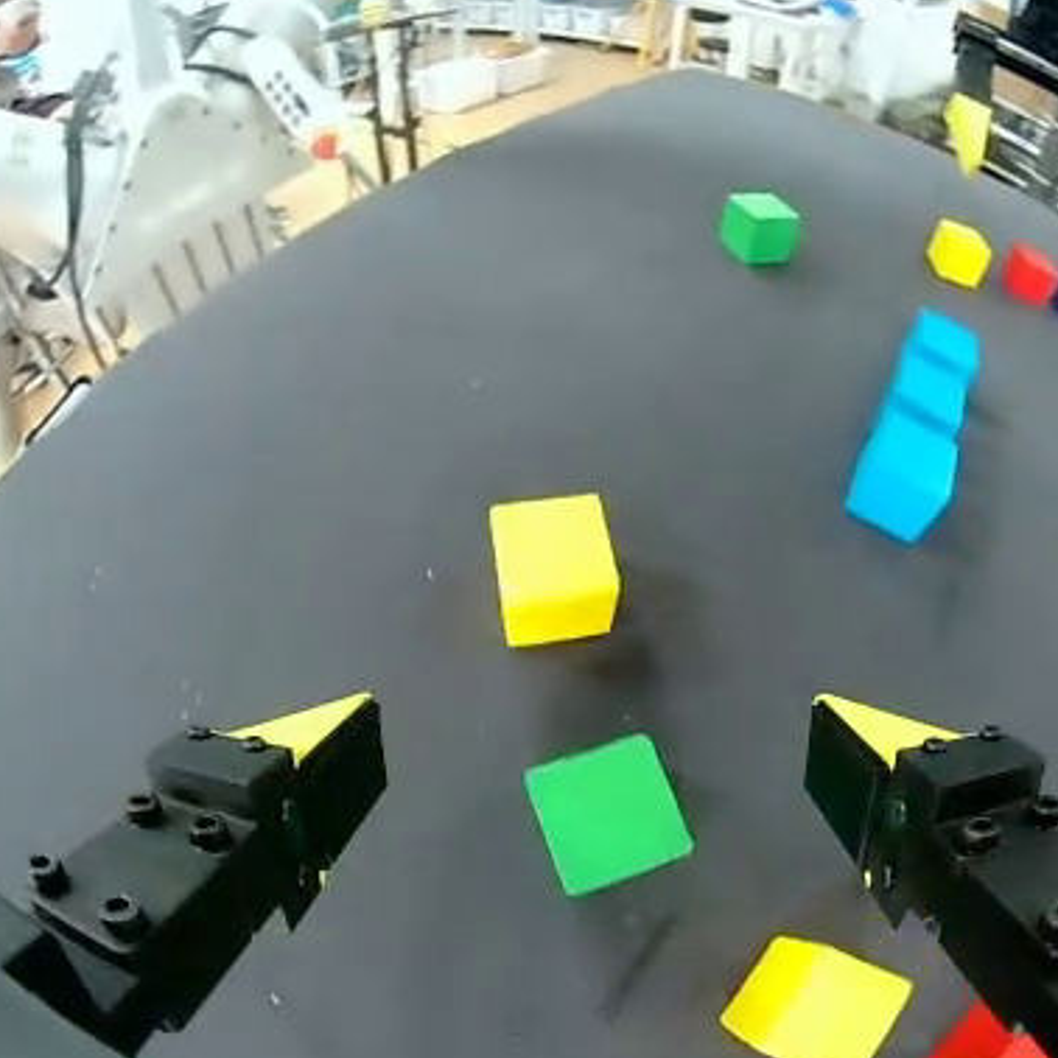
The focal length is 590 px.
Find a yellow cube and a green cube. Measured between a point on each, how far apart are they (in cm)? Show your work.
Yellow cube: at (552, 544), depth ≈ 15.1 cm
Green cube: at (608, 810), depth ≈ 11.3 cm
Gap across the image ≈ 5.6 cm
Depth gap = 15.1 − 11.3 = 3.8 cm
Total distance = √(gap across the image² + depth gap²) = √(5.6² + 3.8²) = 6.8 cm
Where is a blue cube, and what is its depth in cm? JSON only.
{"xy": [899, 491], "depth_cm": 18.7}
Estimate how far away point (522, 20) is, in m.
3.354
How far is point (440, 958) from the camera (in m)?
0.110
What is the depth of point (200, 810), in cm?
5.4
